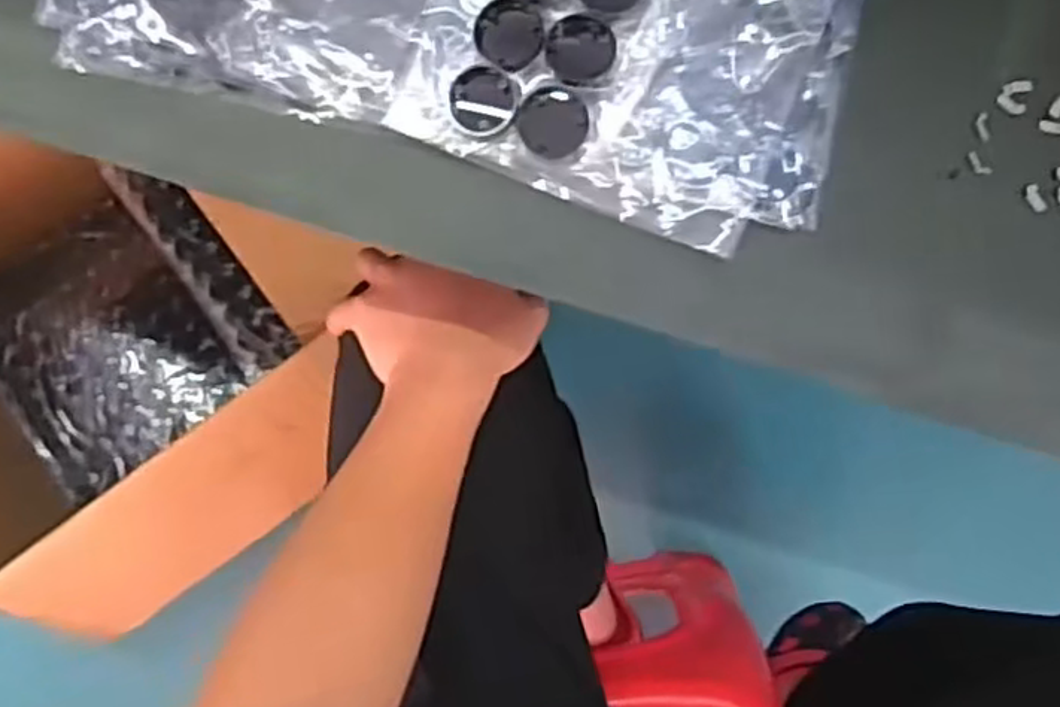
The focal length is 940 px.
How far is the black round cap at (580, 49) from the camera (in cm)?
40.3
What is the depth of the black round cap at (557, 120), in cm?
41.0
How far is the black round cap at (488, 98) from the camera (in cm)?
40.8
